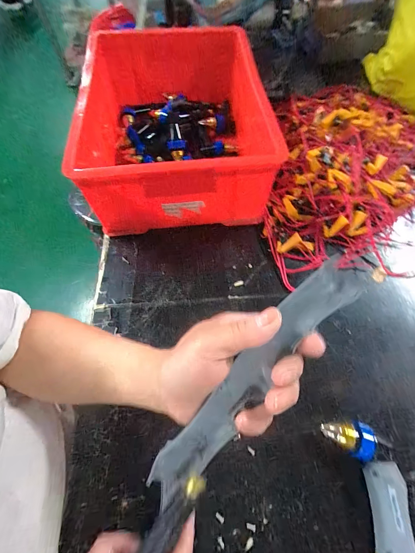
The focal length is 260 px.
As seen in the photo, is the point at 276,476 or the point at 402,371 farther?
the point at 402,371

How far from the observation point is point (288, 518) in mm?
296

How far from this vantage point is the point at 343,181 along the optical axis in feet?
1.473

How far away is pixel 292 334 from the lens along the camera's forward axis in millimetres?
211

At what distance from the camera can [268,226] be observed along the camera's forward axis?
47.2 centimetres

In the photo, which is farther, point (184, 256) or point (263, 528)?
point (184, 256)

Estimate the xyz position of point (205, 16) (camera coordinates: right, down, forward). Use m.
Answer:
(-0.003, -0.505, 0.514)

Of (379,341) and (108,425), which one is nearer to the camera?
(108,425)

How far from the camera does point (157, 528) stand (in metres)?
0.188

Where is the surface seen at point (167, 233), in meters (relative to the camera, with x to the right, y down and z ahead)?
(-0.071, -0.076, 0.469)

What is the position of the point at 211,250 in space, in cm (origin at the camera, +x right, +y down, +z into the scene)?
(0.7, -4.4, 45.7)

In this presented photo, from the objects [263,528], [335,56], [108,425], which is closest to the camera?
[263,528]

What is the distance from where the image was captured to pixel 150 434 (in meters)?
0.332

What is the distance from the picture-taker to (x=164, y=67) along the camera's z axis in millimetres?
580

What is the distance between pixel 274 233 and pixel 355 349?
0.220m

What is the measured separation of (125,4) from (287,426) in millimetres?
1398

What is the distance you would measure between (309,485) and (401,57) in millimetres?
819

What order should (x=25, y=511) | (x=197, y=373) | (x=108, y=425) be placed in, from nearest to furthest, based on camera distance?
(x=197, y=373)
(x=25, y=511)
(x=108, y=425)

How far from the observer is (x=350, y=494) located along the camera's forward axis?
30.4 centimetres

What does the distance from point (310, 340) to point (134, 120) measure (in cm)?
57.1

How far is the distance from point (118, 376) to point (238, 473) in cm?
19.9

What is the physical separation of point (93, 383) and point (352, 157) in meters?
0.533

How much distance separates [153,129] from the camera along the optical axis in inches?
20.91
